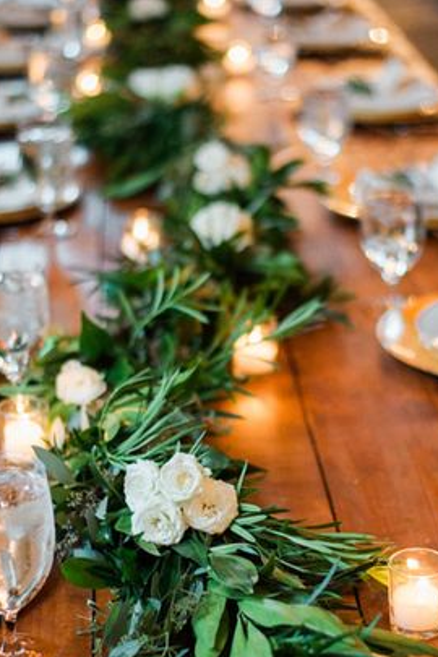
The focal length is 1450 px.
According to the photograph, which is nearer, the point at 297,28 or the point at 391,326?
the point at 391,326

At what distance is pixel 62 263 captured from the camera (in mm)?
2269

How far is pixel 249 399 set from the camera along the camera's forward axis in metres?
1.77

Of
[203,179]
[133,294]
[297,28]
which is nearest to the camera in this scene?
[133,294]

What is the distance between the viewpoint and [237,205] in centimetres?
217

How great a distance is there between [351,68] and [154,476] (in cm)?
248

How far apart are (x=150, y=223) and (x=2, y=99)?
887 millimetres

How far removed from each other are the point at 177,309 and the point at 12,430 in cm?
25

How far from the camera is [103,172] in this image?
2.78 metres

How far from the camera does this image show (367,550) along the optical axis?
1.31 metres

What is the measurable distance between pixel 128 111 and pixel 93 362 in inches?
48.5

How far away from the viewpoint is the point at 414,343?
187cm

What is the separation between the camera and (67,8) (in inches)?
147

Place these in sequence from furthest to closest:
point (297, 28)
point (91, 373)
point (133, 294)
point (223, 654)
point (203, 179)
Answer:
1. point (297, 28)
2. point (203, 179)
3. point (133, 294)
4. point (91, 373)
5. point (223, 654)

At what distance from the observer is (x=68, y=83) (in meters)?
3.13

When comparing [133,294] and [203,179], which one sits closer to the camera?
[133,294]

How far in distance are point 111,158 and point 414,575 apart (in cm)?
169

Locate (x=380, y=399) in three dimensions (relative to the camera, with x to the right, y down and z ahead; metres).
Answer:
(0.20, 0.09, 1.75)

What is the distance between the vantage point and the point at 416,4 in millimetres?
8897

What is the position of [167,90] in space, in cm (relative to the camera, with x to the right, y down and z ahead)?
(-10, -47, 284)

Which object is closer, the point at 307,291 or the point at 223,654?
the point at 223,654

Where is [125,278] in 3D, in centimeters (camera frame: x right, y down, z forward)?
(-12, -6, 184)

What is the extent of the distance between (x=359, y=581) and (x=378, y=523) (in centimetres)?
15
